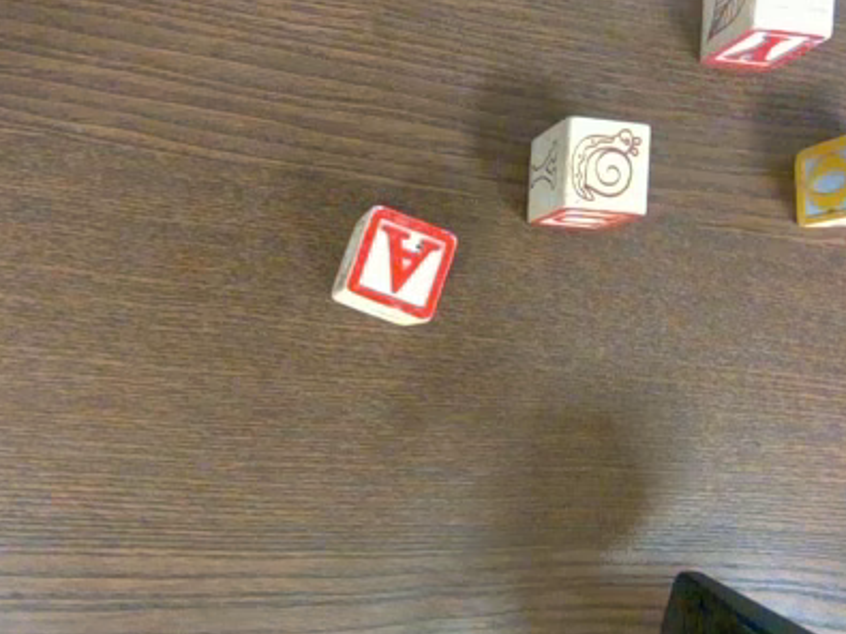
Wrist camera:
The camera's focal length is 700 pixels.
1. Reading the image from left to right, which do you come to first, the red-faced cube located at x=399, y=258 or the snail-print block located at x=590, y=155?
the red-faced cube
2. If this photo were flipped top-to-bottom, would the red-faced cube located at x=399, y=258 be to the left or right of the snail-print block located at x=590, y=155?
left
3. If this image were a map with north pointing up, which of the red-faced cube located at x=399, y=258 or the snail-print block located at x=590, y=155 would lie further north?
the snail-print block
